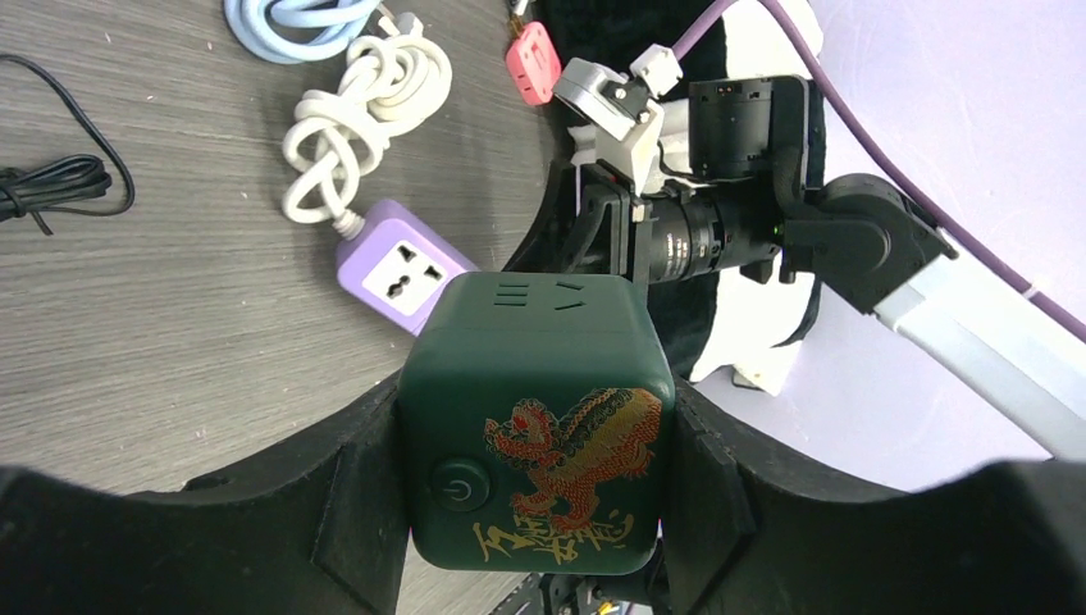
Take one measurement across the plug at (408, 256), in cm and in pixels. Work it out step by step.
True size ≈ 5.3 cm
Edge pixels: (369, 304), (431, 229)
Size in the image = √((431 - 369)² + (304 - 229)²) = 97 px
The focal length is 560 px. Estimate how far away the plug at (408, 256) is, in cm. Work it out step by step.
Depth = focal length · true size / size in the image = 560 · 5.3 / 97 = 30.6 cm
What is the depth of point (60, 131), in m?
0.210
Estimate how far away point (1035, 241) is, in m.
0.596
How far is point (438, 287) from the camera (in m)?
0.311
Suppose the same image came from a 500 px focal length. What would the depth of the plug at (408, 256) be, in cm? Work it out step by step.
Depth = focal length · true size / size in the image = 500 · 5.3 / 97 = 27.3 cm
